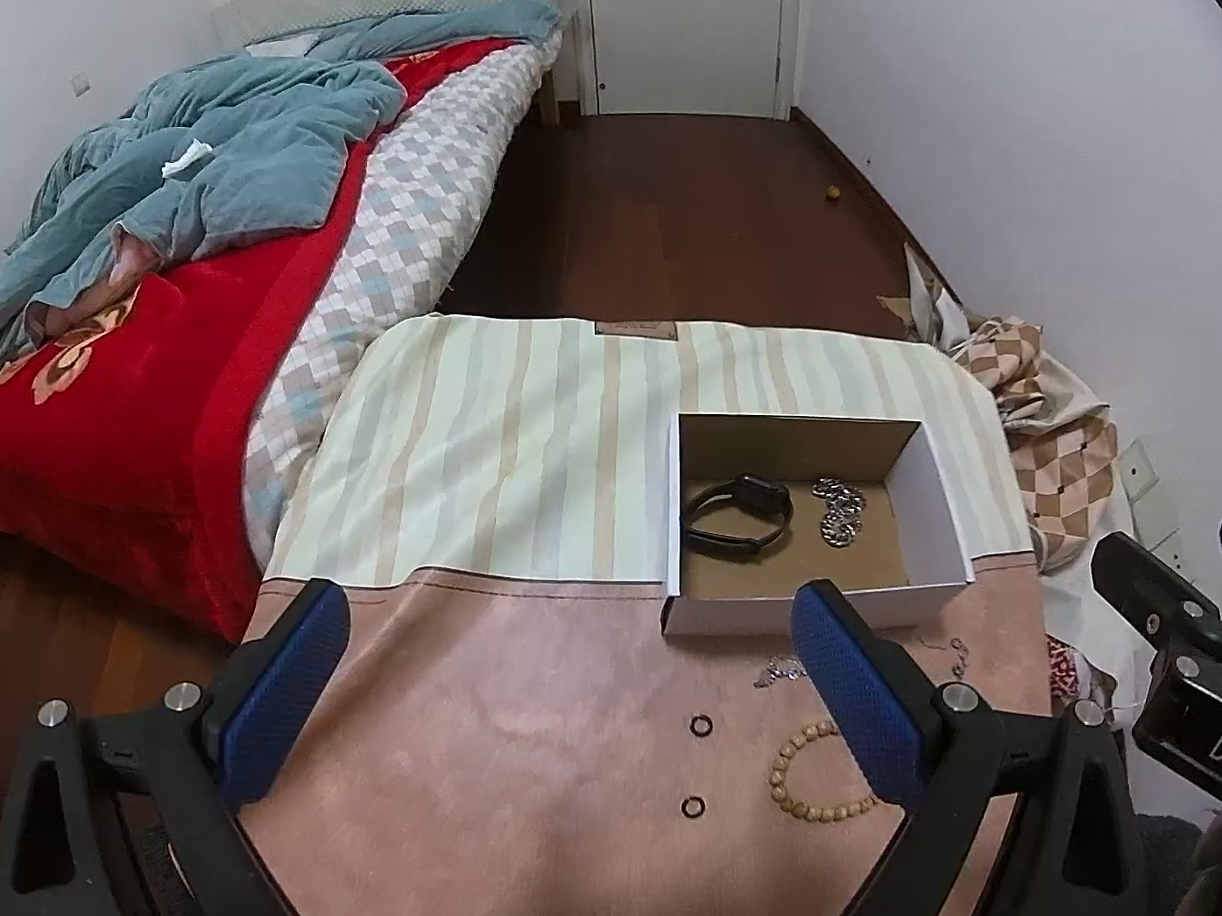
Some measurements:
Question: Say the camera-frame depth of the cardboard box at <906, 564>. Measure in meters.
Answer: 0.310

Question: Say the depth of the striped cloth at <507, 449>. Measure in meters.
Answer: 0.397

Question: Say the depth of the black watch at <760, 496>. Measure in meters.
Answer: 0.338

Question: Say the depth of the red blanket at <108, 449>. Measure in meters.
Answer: 0.377

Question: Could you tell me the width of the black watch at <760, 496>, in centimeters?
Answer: 5.5

